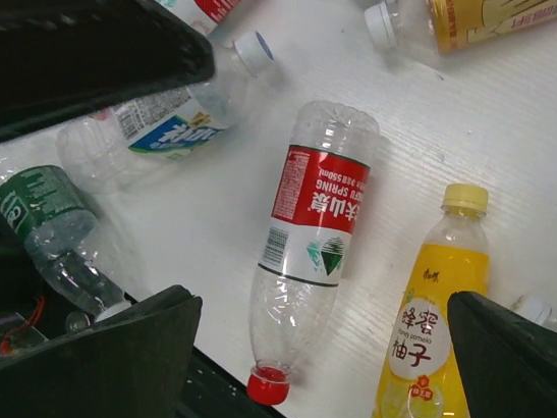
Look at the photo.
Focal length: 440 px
**the bottle @ (336, 132) how wide
Roughly is fine.**
6 centimeters

**How far does the camera sit from the white cap @ (252, 50)? Roughly is fine.**
33 centimeters

**What distance separates the yellow cap @ (465, 196) from the bottle @ (336, 132)? Roughly is fine.**
10 centimeters

**Can you estimate how long the bottle @ (336, 132) is? Roughly is fine.**
22 centimeters

